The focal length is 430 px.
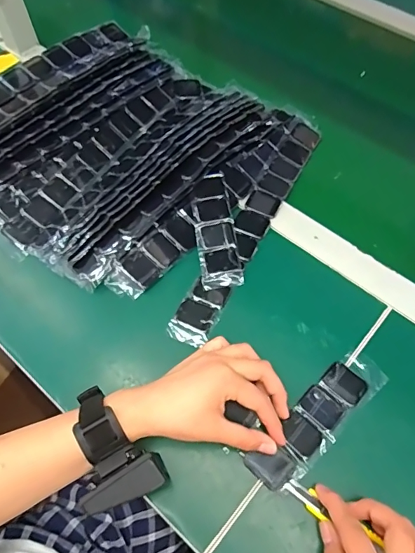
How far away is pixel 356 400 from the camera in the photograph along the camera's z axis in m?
0.413

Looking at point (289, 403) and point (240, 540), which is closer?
point (240, 540)

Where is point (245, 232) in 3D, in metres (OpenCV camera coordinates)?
(0.045, -0.051, 0.505)

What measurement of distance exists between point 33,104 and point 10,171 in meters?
0.102

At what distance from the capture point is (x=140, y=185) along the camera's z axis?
0.503 meters

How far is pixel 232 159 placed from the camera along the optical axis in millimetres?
549

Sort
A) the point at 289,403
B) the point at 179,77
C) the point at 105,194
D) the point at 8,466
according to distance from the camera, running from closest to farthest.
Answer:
the point at 8,466
the point at 289,403
the point at 105,194
the point at 179,77

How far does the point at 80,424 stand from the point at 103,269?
0.578ft

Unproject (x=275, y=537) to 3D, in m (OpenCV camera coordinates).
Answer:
(0.058, 0.220, 0.364)

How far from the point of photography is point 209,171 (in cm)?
52.7

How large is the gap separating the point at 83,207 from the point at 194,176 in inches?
5.35

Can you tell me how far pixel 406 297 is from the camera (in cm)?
46.6

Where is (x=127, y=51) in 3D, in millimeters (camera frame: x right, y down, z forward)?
(-112, -319, 612)

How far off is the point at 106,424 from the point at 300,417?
17.8cm

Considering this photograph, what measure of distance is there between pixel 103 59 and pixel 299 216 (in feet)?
1.164

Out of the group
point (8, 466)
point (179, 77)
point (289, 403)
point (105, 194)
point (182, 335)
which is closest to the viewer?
point (8, 466)

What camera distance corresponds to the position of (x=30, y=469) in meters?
0.346

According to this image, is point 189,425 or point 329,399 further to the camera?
point 329,399

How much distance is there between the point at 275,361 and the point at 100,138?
0.361m

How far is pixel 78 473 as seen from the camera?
1.186 ft

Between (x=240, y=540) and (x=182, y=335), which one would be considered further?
(x=182, y=335)

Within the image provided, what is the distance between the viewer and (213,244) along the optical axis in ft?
1.612

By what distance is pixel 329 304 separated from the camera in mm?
467
